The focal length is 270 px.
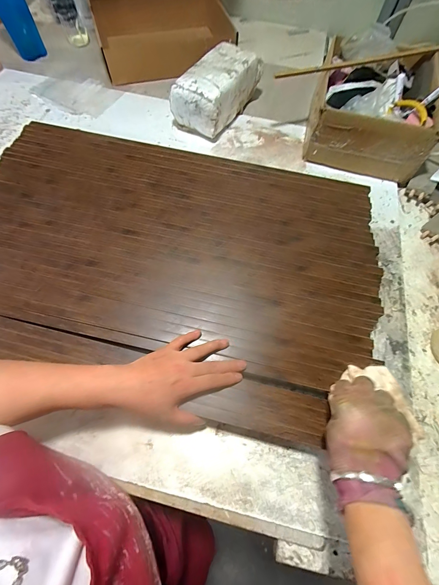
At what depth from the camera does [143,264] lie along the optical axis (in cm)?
45.5

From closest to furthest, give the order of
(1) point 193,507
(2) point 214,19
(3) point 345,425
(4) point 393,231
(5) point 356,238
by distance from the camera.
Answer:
(3) point 345,425 < (1) point 193,507 < (5) point 356,238 < (4) point 393,231 < (2) point 214,19

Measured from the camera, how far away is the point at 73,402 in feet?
1.004

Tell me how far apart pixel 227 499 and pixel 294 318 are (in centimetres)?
26.5

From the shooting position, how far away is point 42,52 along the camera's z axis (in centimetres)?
86.7

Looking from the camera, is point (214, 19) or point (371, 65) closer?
point (371, 65)

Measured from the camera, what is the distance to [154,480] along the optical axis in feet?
1.185

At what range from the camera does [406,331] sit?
1.559 feet

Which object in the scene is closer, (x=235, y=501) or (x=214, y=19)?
(x=235, y=501)

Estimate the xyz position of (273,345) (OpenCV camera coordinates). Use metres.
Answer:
(0.081, 0.079, 0.404)

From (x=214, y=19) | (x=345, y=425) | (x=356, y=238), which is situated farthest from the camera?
(x=214, y=19)

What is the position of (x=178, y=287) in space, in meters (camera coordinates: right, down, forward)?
(-0.067, -0.008, 0.441)

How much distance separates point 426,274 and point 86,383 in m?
0.641

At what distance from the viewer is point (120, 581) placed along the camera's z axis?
0.189 meters

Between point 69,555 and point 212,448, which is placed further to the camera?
point 212,448

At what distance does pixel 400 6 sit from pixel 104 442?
135.0 cm

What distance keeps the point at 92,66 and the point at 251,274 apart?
2.717 ft

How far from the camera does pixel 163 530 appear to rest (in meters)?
0.391

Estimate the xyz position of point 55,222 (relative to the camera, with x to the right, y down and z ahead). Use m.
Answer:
(-0.298, -0.128, 0.492)

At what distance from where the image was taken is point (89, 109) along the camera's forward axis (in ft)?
2.329

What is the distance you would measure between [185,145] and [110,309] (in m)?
0.475

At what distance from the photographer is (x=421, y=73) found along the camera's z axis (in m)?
0.657

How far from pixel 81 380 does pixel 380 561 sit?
0.326 metres
